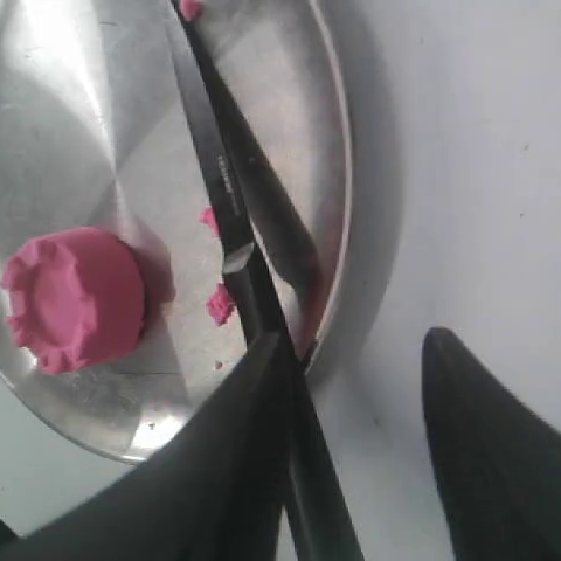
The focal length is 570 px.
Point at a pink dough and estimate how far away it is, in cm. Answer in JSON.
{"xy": [75, 298], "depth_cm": 25.2}
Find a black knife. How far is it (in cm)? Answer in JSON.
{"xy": [220, 188], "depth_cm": 23.1}
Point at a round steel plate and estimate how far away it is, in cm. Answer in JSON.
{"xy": [63, 95], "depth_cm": 28.2}
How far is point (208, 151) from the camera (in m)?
0.233
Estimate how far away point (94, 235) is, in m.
0.264
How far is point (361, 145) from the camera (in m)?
0.213
